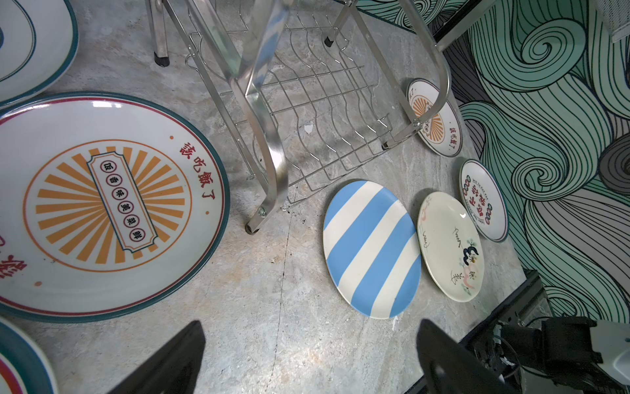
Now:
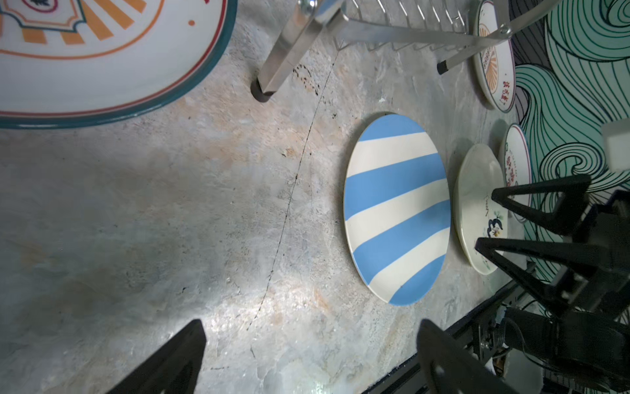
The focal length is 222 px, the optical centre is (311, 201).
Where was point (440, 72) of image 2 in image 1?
[385, 150]
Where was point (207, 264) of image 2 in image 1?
[233, 351]
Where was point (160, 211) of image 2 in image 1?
[203, 325]
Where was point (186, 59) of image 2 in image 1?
[207, 236]
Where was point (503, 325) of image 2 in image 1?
[500, 344]
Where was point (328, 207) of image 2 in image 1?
[310, 287]
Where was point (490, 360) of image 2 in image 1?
[500, 376]
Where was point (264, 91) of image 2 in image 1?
[252, 231]
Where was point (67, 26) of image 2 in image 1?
[150, 242]
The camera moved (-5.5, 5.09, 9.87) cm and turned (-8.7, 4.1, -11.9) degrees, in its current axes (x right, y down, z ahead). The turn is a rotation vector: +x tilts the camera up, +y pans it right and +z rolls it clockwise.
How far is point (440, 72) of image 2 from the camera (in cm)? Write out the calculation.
Same point in image 1: (385, 150)
Lens distortion: small, but non-square pixels can throw off triangulation
Depth ≈ 33.5 cm
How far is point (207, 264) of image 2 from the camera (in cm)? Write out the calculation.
Same point in image 1: (233, 351)
Lens distortion: small, but non-square pixels can throw off triangulation
Depth ≈ 14.5 cm
